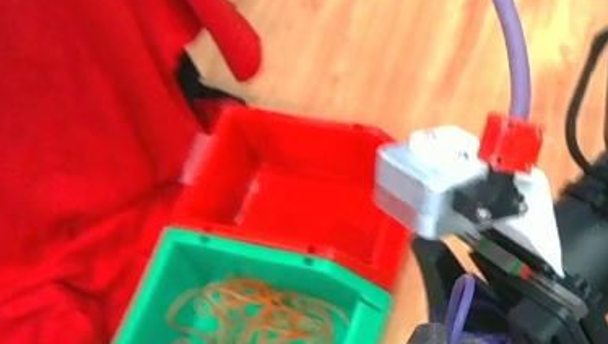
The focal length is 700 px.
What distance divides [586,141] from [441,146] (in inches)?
15.18

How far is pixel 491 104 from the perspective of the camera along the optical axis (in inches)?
25.71

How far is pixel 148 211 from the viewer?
2.172ft

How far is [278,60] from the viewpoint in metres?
0.75

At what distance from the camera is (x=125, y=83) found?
1.878ft

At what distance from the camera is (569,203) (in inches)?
12.39

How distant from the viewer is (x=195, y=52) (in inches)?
28.03

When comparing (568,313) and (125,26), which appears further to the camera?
(125,26)

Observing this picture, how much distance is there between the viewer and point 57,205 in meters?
0.63

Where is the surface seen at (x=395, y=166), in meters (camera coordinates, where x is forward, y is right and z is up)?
(0.264, 0.035, 0.002)

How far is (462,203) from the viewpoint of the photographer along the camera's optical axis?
0.838ft

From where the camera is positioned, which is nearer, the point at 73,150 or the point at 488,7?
the point at 73,150

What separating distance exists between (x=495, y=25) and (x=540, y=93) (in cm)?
9.5

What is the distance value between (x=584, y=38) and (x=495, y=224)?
47.2cm

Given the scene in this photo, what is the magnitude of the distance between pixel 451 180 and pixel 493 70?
44.9 centimetres

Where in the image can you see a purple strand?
(465, 305)

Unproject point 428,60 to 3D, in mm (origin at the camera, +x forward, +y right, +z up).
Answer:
(698, 124, 109)

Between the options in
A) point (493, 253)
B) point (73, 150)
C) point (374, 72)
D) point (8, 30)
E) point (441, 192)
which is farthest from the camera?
point (374, 72)
